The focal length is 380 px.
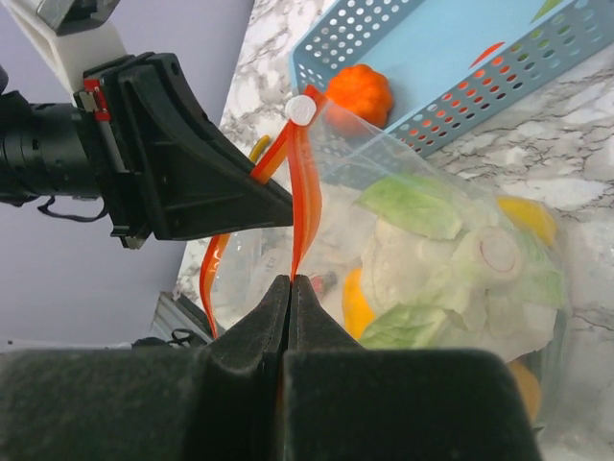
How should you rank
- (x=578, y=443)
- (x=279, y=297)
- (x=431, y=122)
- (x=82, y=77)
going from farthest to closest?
(x=431, y=122) > (x=578, y=443) > (x=82, y=77) > (x=279, y=297)

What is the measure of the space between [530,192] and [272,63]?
1.711ft

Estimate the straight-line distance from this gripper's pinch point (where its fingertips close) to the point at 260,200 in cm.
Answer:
8.8

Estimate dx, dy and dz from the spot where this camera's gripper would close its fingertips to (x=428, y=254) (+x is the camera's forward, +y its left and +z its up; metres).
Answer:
(0.051, -0.069, 0.008)

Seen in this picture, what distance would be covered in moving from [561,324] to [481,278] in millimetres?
144

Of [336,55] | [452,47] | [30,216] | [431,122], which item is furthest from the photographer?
[30,216]

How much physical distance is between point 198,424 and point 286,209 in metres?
0.198

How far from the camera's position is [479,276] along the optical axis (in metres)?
0.192

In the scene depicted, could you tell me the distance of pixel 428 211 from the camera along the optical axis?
8.25 inches

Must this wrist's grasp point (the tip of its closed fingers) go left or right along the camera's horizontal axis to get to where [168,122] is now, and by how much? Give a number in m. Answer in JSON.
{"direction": "left", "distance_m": 0.066}

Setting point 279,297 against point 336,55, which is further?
point 336,55

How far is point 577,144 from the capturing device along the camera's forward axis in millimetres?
304

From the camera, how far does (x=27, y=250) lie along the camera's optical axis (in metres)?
0.675

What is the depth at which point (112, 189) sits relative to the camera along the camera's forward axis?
20.6 centimetres

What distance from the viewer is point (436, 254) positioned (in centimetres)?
20.0

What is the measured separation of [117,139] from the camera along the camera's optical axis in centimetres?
19.0

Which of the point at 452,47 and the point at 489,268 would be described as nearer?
the point at 489,268

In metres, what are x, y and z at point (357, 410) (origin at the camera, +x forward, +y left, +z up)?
(0.030, -0.004, -0.014)

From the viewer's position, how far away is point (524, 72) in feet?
1.013

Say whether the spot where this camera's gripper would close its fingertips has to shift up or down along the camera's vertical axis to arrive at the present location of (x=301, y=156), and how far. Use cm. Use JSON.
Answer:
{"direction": "up", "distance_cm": 5.7}

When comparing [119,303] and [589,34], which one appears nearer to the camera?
[589,34]

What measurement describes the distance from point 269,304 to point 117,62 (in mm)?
169

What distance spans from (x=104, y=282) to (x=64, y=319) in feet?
0.318

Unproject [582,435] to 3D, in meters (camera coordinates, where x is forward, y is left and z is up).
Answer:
(0.266, -0.195, -0.145)

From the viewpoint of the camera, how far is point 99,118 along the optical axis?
18.6 centimetres

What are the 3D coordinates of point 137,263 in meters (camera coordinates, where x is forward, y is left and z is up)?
(0.801, 0.367, -0.066)

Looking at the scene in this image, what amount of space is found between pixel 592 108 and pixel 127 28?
762 mm
